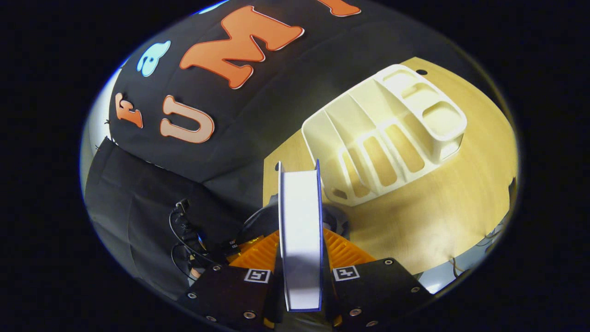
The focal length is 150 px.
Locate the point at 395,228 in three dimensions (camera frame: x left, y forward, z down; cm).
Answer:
(-23.7, 27.0, 15.7)

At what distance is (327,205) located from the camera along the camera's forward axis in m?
0.423

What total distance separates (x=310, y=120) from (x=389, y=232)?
1.251 feet

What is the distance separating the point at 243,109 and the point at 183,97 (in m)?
0.270

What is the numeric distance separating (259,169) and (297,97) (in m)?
0.535

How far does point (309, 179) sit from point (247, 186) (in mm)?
894

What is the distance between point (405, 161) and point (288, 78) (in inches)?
18.96

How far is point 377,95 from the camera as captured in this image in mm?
294

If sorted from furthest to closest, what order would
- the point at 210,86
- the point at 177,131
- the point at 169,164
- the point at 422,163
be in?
the point at 169,164, the point at 177,131, the point at 210,86, the point at 422,163

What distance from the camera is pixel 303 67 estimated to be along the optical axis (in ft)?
1.310

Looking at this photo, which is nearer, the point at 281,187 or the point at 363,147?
the point at 281,187

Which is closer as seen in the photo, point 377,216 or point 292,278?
point 292,278

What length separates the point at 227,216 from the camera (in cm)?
88.9

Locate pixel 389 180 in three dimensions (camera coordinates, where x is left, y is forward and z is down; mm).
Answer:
(-240, 330, 29)

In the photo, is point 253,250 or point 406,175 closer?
point 253,250

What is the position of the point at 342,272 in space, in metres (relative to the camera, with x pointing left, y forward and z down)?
(-0.026, 0.063, 0.066)

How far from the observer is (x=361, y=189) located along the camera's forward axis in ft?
1.256

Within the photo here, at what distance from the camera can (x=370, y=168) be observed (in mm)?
381

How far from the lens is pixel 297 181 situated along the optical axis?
136 mm

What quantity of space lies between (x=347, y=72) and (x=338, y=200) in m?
0.532

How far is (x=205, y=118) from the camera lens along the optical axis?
50.8 cm

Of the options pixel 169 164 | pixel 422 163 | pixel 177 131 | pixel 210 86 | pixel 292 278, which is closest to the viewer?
pixel 292 278

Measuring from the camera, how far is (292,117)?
0.631 meters
